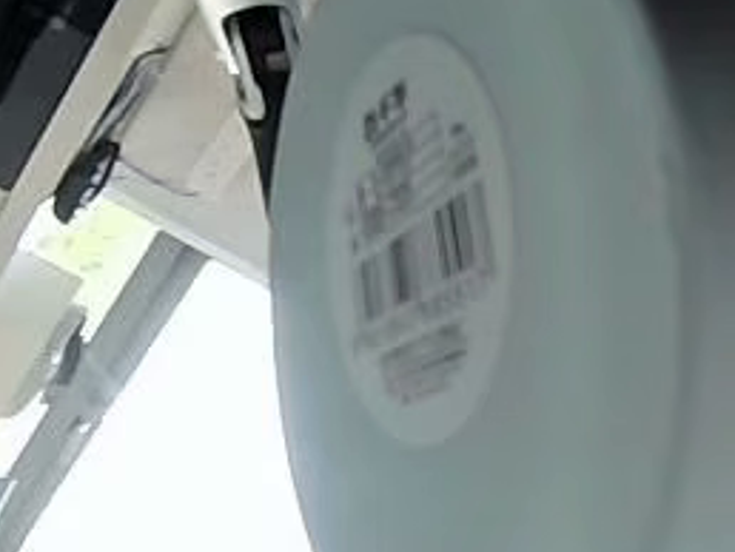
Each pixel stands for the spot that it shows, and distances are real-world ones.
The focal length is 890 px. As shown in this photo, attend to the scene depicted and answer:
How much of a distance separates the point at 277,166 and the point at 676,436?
0.064 meters

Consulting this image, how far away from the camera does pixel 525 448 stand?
7.0 centimetres

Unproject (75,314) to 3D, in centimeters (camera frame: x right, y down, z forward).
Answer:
(-47.8, 6.9, 161.8)

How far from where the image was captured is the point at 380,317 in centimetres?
8.9

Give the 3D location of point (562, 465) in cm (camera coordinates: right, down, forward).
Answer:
(1.5, 1.5, 6.6)

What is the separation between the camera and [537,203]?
0.221 feet

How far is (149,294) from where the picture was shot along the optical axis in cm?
239.3

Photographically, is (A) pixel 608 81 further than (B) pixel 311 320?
No

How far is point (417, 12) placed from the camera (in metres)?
0.081

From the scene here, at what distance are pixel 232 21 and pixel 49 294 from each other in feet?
5.094

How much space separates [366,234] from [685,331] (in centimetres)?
4.1

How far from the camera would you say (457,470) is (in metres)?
0.078

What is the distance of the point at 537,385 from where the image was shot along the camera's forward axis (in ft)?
0.224

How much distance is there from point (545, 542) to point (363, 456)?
29 millimetres

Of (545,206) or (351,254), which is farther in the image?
(351,254)

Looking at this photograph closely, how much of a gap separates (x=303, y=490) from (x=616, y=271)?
0.187ft

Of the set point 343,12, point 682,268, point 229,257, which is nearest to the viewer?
point 682,268

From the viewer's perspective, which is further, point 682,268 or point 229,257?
point 229,257

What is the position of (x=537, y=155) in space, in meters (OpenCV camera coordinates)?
(0.013, -0.009, 0.067)

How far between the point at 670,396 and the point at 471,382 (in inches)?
0.86

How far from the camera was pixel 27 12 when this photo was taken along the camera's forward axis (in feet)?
3.957

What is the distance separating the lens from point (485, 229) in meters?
0.073

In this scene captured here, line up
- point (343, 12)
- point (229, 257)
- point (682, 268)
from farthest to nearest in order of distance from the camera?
point (229, 257)
point (343, 12)
point (682, 268)
